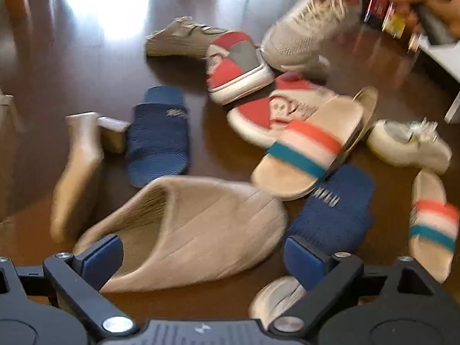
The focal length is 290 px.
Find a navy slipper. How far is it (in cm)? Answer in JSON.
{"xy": [157, 140], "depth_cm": 44.1}
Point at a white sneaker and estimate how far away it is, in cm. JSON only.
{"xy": [414, 143], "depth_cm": 47.1}
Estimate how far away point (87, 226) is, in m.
0.375
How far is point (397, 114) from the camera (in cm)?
64.9
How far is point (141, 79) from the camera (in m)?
0.626
